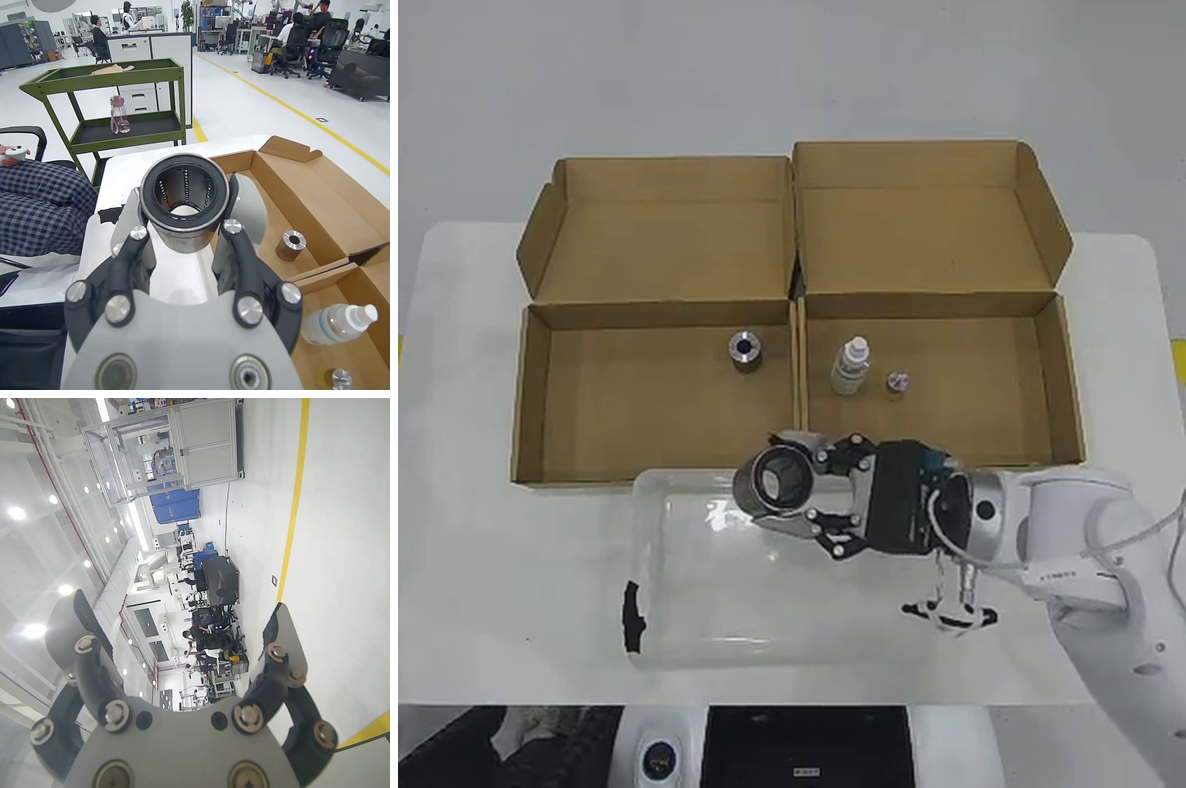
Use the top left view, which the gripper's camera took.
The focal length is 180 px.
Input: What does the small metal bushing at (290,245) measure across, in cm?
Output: roughly 3.9 cm
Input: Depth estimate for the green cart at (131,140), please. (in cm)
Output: roughly 96.8 cm
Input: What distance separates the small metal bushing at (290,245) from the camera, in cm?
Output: roughly 29.9 cm
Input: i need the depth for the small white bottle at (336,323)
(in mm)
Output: roughly 181 mm
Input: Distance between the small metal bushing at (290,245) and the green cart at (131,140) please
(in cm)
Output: roughly 91.3 cm
